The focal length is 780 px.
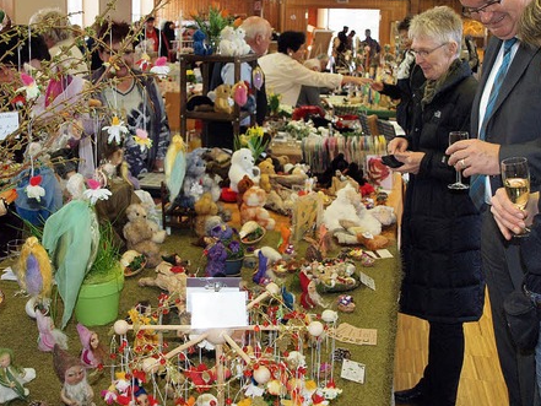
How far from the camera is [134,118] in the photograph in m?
3.54

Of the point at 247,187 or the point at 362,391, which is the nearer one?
the point at 362,391

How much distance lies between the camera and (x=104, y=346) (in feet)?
6.39

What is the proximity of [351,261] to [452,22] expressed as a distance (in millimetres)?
903

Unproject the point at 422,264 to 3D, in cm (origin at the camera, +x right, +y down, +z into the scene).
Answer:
(54, 22, 280)

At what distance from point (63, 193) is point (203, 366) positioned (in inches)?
46.6

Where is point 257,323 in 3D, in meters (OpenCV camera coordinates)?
(-0.03, 0.27, 1.77)

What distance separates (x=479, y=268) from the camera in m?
2.78

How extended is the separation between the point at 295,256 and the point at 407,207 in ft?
1.59

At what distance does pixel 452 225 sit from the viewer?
8.93 ft

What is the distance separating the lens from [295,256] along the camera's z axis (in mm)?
2686

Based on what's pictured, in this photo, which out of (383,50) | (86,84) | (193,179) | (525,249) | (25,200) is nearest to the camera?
(525,249)

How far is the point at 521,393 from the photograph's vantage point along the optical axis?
6.79ft

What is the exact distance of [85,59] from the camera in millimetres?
1748

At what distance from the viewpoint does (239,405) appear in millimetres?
1325

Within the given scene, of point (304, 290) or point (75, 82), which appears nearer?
point (304, 290)

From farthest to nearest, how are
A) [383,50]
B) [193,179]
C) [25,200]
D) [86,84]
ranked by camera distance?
[383,50] > [193,179] > [25,200] > [86,84]

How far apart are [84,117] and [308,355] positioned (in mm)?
1187

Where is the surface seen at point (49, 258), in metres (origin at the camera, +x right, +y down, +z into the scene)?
(-0.55, 0.14, 1.97)

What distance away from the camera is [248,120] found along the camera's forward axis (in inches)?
162

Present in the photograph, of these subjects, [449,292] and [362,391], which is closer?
[362,391]

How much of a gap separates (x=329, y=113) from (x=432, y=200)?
3.74 m

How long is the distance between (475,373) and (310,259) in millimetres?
1445
